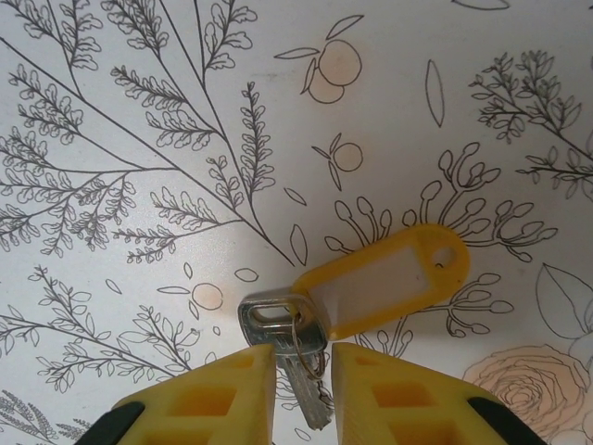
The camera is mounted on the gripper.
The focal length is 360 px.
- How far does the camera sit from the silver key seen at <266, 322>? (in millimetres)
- 103 mm
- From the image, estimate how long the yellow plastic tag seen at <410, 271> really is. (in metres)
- 0.041 m
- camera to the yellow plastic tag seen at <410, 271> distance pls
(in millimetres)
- 93 mm
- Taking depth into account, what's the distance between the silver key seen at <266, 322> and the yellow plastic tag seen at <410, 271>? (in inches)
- 1.7 in
